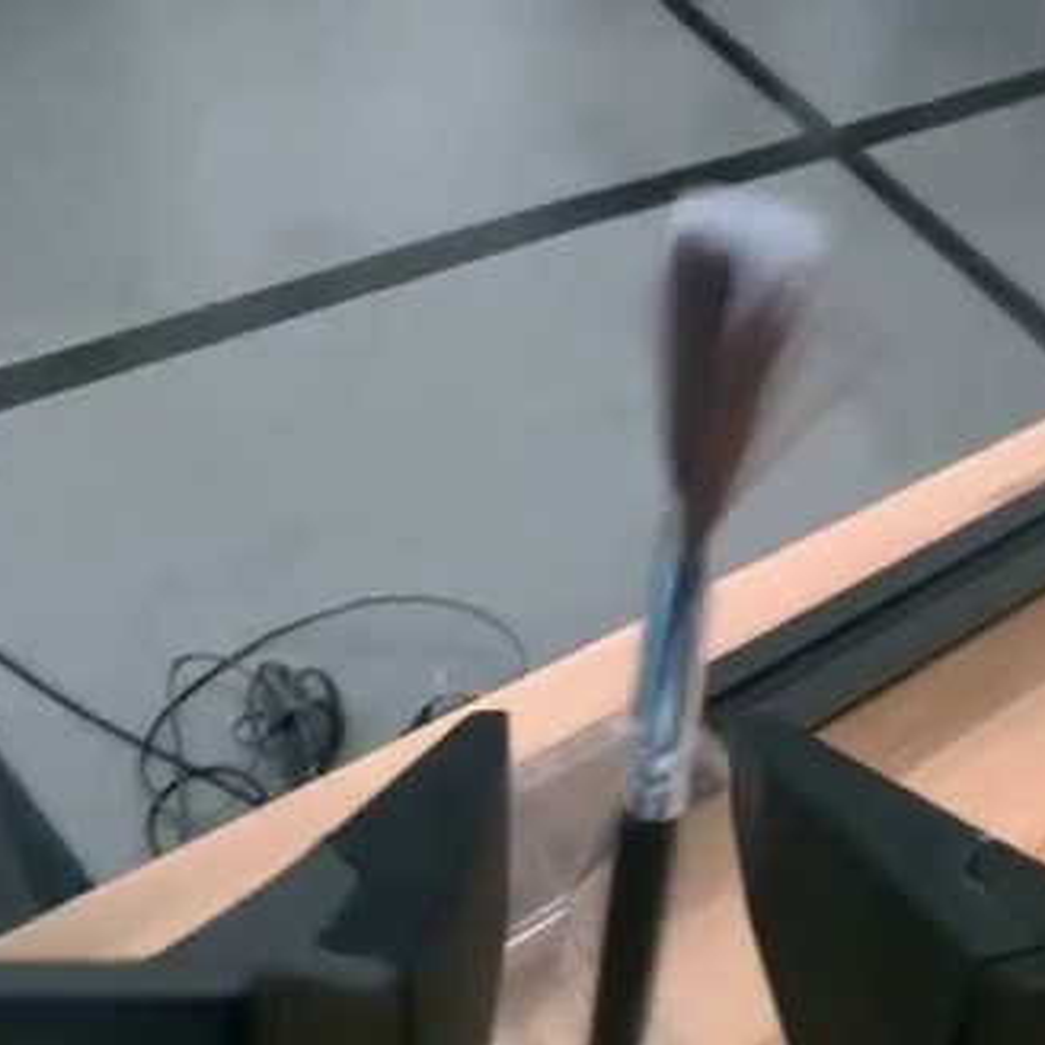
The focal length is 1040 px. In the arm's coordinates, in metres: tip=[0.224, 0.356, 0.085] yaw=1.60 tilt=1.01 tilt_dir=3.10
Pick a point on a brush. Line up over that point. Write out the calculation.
Brush: pixel (682, 691)
Going straight down, the gripper lands at: (598, 844)
Offset right in the picture ≈ 0.007 m
Offset up in the picture ≈ 0.012 m
Picture right, in the arm's axes = (cos(yaw), sin(yaw)) = (cos(1.60), sin(1.60)) = (-0.029, 1.000)
Picture up, in the arm's axes = (-sin(yaw), cos(yaw)) = (-1.000, -0.029)
Move = offset right · picture right + offset up · picture up = 0.007 · (-0.029, 1.000) + 0.012 · (-1.000, -0.029) = (-0.012, 0.007) m
Target = tip + move = (0.224, 0.356) + (-0.012, 0.007) = (0.212, 0.363) m
Distance to move = √((-0.012)² + 0.007²) = 0.014 m
Lined up already (within 0.02 m)? 0.014 < 0.02, so yes
